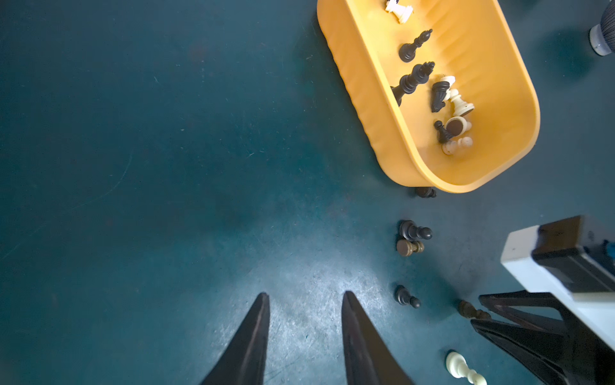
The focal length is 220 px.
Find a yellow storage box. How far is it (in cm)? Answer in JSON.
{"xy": [372, 110], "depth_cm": 20.1}
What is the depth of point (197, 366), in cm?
17.0
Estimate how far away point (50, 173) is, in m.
0.16
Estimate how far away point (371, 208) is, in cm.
22.4
